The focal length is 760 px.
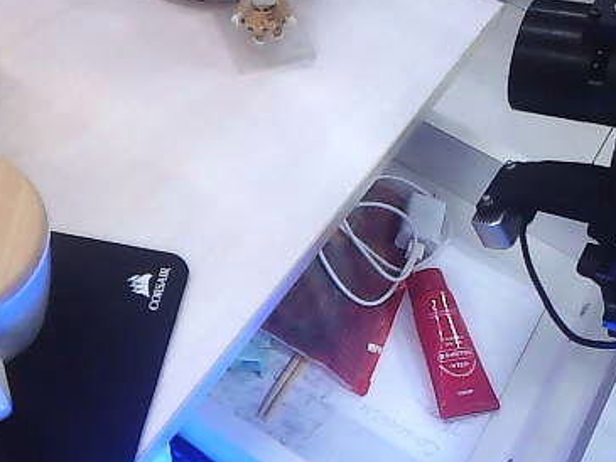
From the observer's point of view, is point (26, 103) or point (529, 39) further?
point (26, 103)

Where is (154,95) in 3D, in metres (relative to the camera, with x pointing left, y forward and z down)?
(0.106, 0.533, -0.093)

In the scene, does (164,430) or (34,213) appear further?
(164,430)

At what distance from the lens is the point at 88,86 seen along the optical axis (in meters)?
0.531

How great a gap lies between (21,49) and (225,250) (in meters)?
0.218

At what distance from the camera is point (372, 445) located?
0.577 metres

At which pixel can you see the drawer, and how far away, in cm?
[387,451], 57.6 cm

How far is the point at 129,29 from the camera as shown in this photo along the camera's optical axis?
0.567 m

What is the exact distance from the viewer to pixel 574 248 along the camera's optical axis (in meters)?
0.691

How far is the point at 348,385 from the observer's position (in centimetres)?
60.0

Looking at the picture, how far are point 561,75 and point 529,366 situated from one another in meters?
0.306

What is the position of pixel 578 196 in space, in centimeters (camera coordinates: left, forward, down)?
(-16.0, 45.7, -2.0)

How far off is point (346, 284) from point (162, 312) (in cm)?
22.2

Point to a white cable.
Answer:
[414,255]

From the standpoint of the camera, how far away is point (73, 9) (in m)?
0.573

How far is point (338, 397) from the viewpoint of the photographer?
1.955 feet

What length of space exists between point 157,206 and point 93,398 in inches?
5.21

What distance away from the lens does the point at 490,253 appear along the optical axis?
2.274 ft
